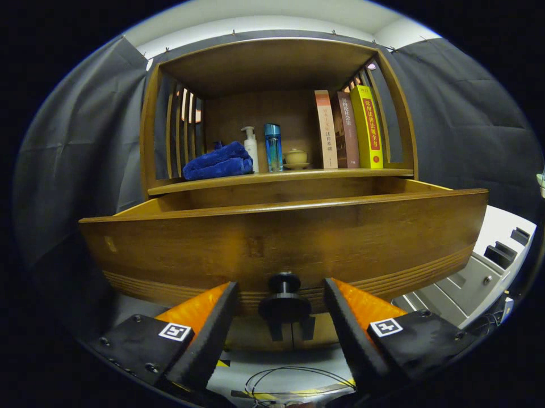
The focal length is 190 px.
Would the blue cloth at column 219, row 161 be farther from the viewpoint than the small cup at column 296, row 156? nope
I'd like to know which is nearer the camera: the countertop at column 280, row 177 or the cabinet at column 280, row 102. It's the countertop.
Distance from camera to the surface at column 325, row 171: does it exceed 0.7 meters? nope
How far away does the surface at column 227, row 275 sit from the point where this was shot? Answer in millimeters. 156 millimeters.
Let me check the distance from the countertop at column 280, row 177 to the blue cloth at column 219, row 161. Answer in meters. Roughly 0.227 meters in a straight line.
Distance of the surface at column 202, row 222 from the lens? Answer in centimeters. The surface at column 202, row 222 sits about 14.5 centimeters away.
